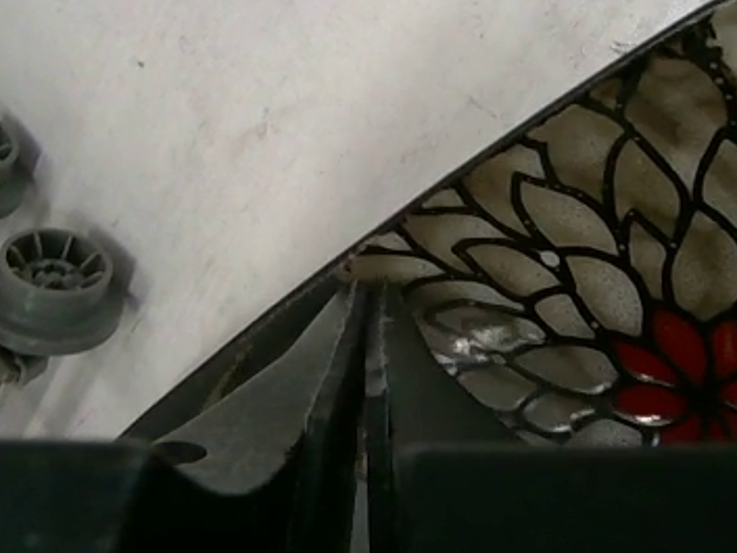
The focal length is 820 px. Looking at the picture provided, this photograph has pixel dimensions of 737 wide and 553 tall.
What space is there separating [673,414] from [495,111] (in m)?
0.061

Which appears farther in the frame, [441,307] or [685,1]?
[441,307]

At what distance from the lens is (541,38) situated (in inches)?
5.54

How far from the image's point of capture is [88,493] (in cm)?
3.4

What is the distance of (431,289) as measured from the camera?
144 millimetres

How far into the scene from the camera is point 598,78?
11.3cm

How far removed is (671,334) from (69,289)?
5.58 inches

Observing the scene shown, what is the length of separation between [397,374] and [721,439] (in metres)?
0.063

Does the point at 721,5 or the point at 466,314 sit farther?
the point at 466,314

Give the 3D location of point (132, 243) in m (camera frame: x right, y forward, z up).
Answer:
(-0.061, 0.216, 0.009)

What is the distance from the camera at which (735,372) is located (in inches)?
4.93

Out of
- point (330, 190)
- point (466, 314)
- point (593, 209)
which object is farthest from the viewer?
point (330, 190)

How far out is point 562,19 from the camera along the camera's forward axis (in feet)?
0.453

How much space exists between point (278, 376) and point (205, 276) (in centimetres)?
10.7

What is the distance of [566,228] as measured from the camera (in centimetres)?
12.9

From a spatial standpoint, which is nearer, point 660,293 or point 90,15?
point 660,293

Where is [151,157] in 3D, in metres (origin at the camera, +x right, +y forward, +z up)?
(-0.054, 0.205, 0.030)

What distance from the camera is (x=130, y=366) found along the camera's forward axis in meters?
0.227

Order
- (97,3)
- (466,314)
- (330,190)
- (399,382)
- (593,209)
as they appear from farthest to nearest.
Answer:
(97,3) > (330,190) > (466,314) > (593,209) > (399,382)

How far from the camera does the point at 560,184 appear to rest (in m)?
0.124

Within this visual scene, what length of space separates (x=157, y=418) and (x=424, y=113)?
0.089 metres

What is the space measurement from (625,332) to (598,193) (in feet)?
0.083

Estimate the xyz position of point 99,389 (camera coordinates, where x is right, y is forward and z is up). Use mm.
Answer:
(-76, 237, -32)
